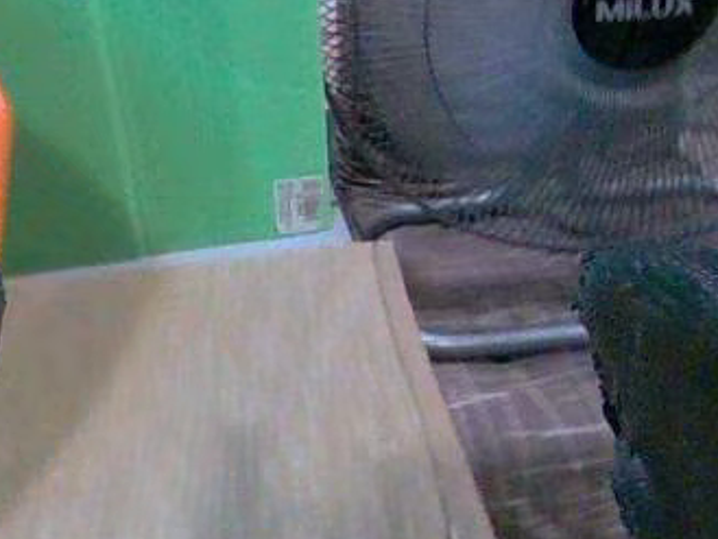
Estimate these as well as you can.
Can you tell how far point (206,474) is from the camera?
31.4 centimetres
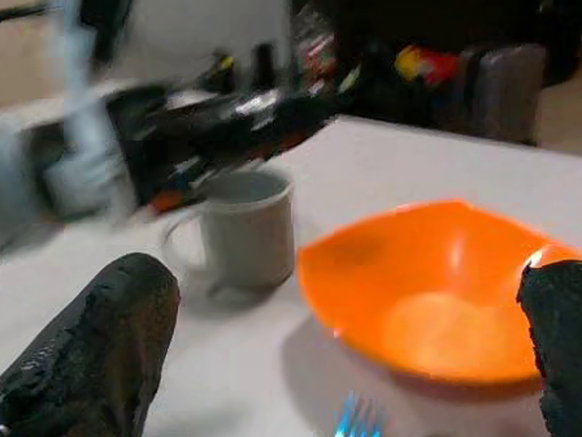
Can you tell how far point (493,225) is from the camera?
39.5 centimetres
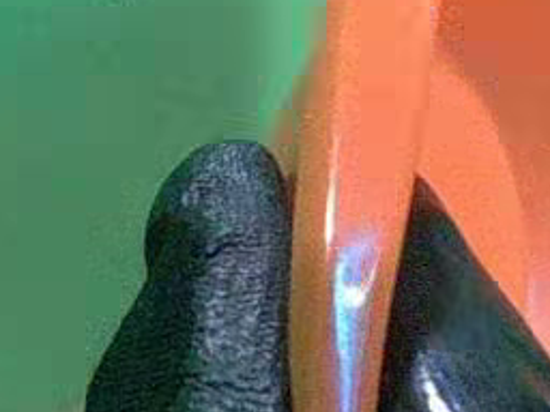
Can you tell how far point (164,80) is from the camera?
29.4 centimetres
